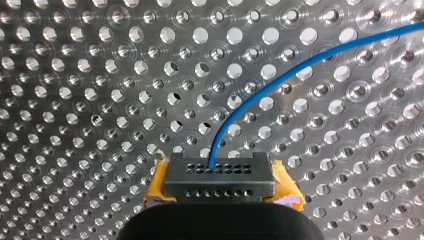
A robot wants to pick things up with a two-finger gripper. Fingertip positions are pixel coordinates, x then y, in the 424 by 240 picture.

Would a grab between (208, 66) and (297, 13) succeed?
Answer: No

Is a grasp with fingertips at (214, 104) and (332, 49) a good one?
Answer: Yes

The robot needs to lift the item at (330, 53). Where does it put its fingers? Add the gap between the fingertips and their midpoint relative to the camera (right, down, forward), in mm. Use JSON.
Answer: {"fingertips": [[247, 60], [290, 99]], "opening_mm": 33, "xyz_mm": [31, -27, 168]}

